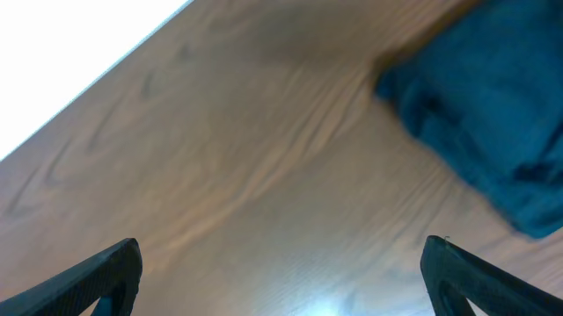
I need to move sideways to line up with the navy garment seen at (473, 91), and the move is 23.6 cm right.
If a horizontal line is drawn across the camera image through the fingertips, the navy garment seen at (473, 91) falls above it.
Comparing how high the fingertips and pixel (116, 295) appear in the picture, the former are higher.
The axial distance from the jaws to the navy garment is 27.8 cm.
